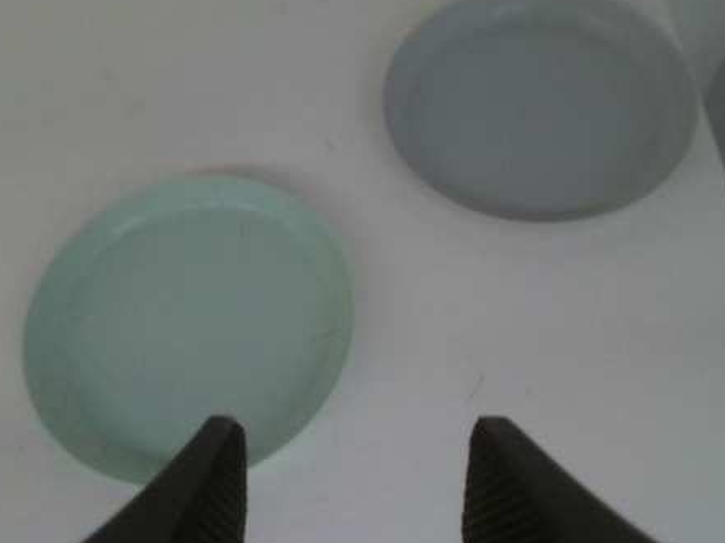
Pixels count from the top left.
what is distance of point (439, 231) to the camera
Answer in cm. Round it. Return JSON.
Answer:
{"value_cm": 44}
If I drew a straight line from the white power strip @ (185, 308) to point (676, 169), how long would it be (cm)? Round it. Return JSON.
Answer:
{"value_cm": null}
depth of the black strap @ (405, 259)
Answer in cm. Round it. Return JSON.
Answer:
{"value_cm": null}
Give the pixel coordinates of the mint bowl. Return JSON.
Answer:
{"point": [190, 318]}
